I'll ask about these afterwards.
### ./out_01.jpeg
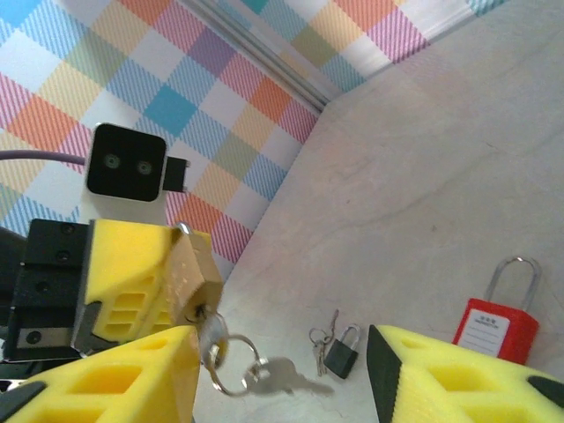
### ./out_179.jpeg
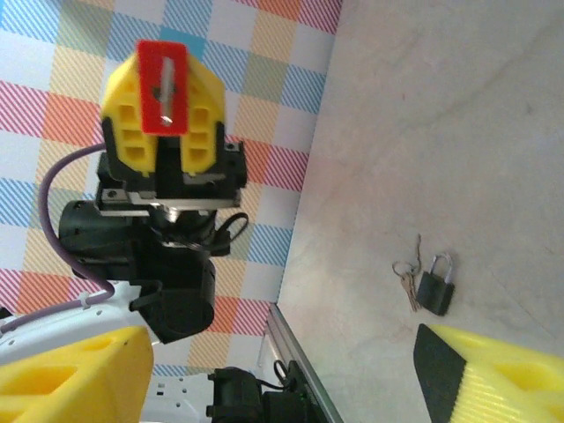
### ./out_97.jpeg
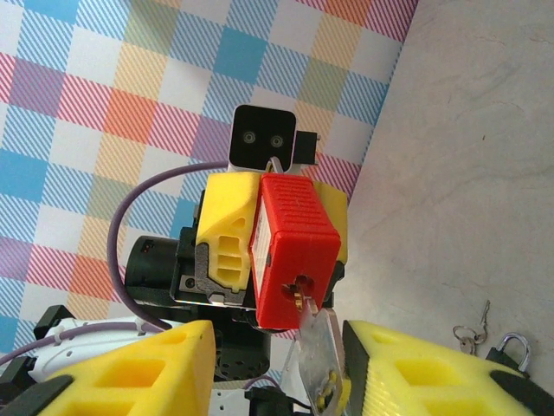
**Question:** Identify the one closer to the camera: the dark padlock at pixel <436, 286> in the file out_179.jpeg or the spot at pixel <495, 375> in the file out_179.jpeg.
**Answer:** The spot at pixel <495, 375> in the file out_179.jpeg

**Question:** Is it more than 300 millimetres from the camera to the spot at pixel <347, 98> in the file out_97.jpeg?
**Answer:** Yes

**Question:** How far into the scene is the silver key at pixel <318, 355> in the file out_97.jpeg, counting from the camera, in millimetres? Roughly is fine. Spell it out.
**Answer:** Eighty-five millimetres

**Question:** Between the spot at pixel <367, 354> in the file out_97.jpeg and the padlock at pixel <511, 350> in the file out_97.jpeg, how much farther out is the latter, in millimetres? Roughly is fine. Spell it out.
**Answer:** Two hundred millimetres

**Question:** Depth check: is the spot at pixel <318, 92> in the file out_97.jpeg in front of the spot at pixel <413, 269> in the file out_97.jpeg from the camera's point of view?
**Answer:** No

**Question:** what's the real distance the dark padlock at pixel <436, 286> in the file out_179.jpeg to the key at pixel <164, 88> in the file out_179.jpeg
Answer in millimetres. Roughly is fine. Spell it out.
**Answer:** Two hundred fifty-eight millimetres

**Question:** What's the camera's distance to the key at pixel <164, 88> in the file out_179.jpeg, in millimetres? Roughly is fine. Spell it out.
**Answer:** One hundred forty-five millimetres

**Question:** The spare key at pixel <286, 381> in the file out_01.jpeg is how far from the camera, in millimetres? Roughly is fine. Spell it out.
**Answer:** Three hundred ninety-seven millimetres

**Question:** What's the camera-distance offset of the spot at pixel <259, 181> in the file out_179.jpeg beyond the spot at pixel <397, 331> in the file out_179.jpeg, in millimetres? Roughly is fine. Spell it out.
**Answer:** Four hundred ten millimetres

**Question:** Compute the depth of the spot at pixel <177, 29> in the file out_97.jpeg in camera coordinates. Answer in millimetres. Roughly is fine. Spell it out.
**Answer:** Six hundred forty-four millimetres

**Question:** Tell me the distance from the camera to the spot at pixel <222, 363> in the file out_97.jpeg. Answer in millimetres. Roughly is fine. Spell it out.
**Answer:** Two hundred eighty-six millimetres

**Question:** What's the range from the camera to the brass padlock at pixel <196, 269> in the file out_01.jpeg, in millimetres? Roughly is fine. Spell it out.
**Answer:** One hundred nine millimetres

